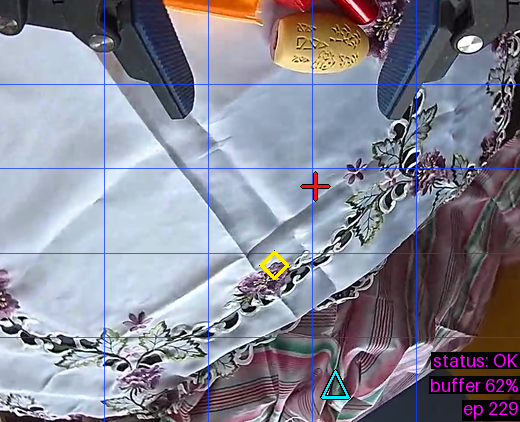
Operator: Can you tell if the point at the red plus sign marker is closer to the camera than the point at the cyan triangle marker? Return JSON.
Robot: {"answer": true}
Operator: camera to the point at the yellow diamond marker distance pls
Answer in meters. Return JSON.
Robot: {"answer_m": 0.369}
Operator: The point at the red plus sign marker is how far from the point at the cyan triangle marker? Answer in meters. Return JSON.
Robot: {"answer_m": 0.377}
